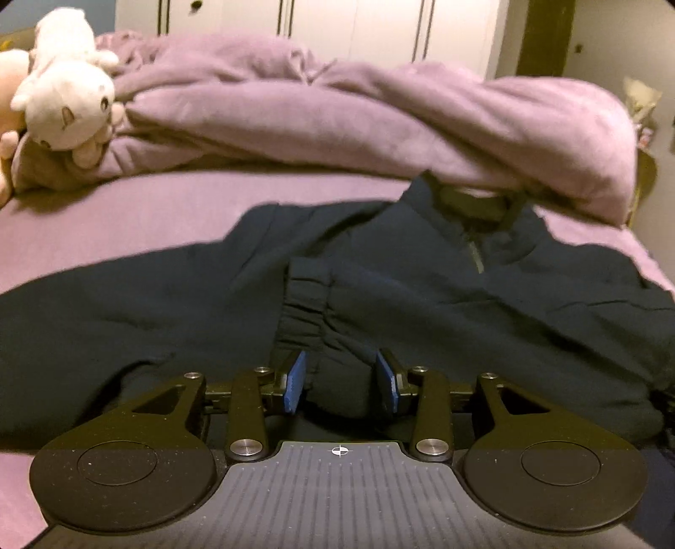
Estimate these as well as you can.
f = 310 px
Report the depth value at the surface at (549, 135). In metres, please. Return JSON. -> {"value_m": 0.367}
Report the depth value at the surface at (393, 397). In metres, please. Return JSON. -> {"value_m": 0.098}
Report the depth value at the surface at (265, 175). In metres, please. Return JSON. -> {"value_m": 0.429}
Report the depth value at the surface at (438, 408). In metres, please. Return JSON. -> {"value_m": 0.078}
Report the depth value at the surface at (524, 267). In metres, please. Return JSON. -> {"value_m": 0.276}
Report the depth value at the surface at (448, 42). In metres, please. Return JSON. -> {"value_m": 1.377}
